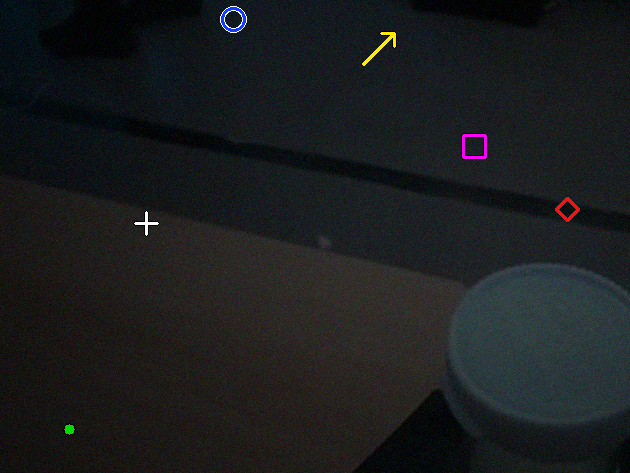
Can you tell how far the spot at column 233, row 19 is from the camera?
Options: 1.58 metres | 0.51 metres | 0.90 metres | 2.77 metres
2.77 metres
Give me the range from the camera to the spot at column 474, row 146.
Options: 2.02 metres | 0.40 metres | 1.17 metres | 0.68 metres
2.02 metres
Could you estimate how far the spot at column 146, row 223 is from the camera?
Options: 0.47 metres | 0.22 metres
0.22 metres
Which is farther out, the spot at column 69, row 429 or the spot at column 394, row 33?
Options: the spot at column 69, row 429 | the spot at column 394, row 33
the spot at column 394, row 33
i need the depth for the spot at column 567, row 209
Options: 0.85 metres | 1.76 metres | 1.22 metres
1.76 metres
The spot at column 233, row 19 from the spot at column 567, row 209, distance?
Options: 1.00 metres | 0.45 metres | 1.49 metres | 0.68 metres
1.49 metres
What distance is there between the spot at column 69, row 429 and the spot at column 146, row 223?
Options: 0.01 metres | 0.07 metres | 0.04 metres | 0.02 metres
0.07 metres
